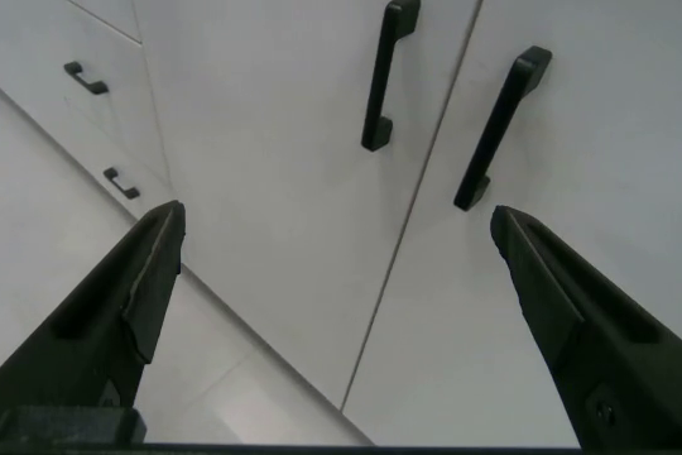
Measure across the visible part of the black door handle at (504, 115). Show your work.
Actual size ≈ 9.4 cm
Edge pixels: (459, 206), (538, 48)
Apparent size = √((538 - 459)² + (206 - 48)²) = 177 px
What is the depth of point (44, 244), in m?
0.974
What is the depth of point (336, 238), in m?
0.380
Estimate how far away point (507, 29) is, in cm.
20.3
